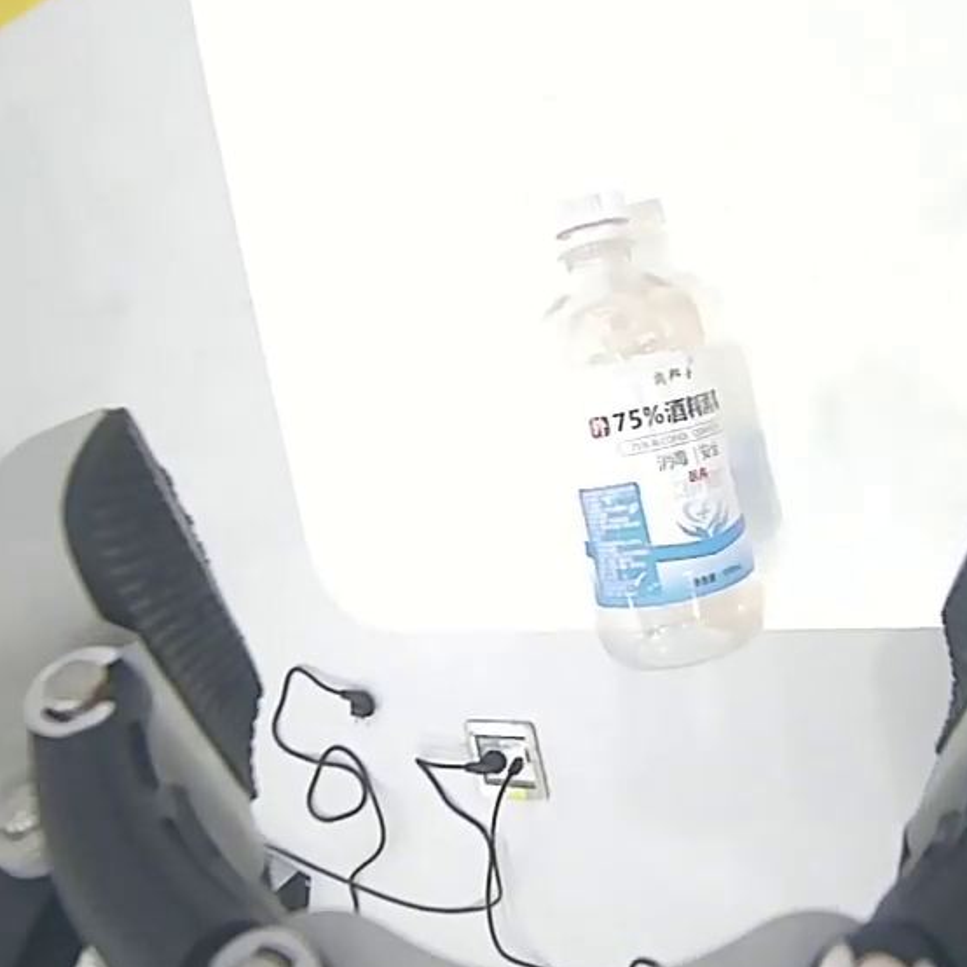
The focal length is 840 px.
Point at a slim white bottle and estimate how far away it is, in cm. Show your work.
Position in the image: (662, 515)
Opposite edges: (572, 440), (719, 417)
Size in the image = sqrt((719 - 572)^2 + (440 - 417)^2) = 149 px
Physical size ≈ 5.5 cm
Depth = focal length * physical size / size in the image = 840 * 5.5 / 149 = 31.0 cm
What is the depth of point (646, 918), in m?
1.108
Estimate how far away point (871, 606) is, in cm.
33.5
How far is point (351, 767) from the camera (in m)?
1.279
